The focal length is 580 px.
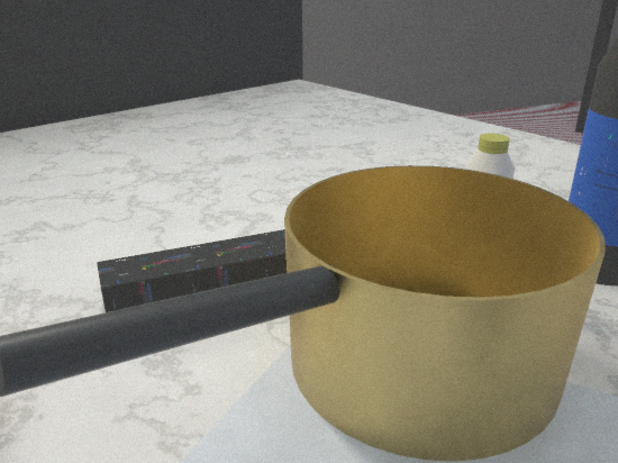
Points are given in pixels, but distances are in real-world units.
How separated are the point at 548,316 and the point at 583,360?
0.512ft

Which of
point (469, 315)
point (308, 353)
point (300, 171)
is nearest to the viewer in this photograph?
point (469, 315)

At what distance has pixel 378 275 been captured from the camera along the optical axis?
0.501 metres

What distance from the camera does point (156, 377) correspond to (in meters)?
0.412

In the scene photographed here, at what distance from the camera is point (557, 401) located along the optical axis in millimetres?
364

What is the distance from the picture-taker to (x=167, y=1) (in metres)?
1.080

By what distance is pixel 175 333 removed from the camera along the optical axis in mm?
248

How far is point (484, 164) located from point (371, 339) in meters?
0.335

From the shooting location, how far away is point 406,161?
832mm

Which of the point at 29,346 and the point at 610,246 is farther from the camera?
the point at 610,246

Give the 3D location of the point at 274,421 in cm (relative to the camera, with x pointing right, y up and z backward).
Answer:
(-2.2, -12.2, -36.9)

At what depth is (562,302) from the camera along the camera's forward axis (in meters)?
0.304

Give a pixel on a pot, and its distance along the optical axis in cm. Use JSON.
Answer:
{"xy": [378, 335], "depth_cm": 31.1}

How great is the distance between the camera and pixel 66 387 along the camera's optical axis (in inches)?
15.85

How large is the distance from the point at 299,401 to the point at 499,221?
0.689 ft

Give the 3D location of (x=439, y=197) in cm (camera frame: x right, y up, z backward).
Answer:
(10.7, 2.8, -47.1)

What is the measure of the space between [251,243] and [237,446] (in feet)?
0.669

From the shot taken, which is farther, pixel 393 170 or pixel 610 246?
pixel 610 246
